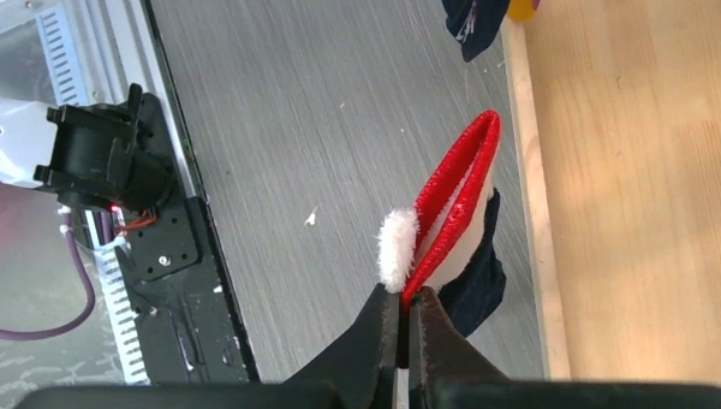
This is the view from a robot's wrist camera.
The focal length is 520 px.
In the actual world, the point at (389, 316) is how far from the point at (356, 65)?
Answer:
47.5 centimetres.
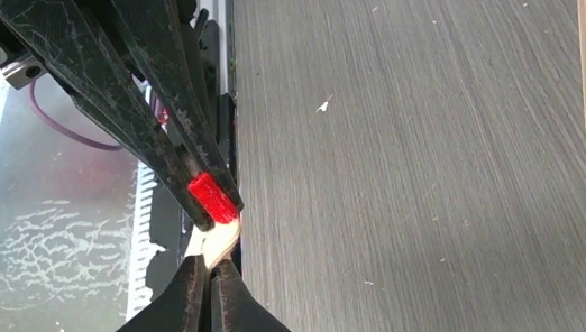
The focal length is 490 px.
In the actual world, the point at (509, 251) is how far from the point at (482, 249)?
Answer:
1.7 centimetres.
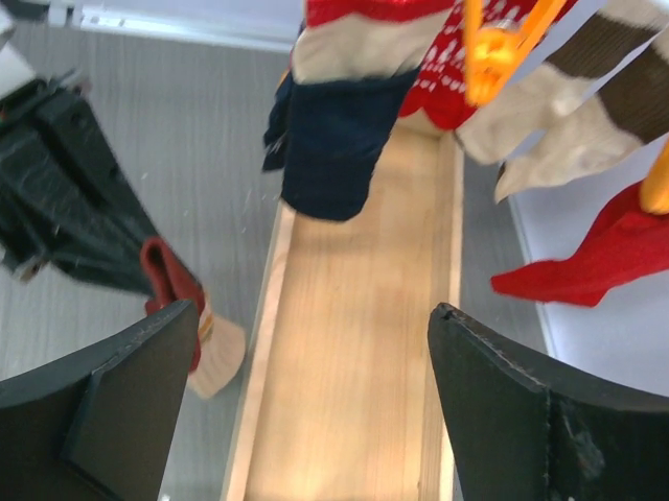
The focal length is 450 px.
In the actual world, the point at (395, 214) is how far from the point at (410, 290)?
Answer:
11.0 centimetres.
